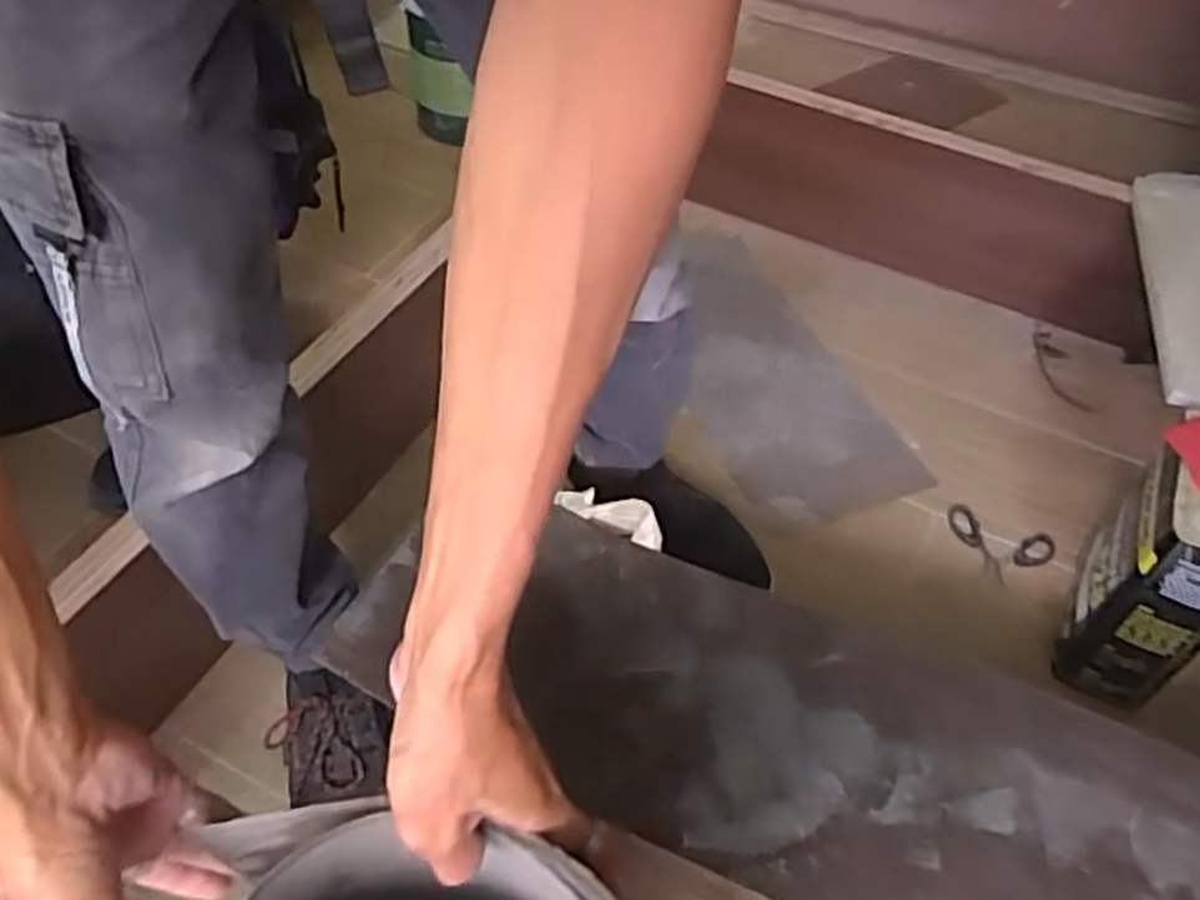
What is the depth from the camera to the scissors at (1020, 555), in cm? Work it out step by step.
Opposite edges: (946, 518), (1054, 556)
True size parallel to the image plane ~ 12.7 cm
Size in the image = sqrt((1054 - 946)**2 + (556 - 518)**2) = 114 px
Focal length ~ 950 px
Distance = focal length * true size / size in the image = 950 * 12.7 / 114 = 105.8 cm
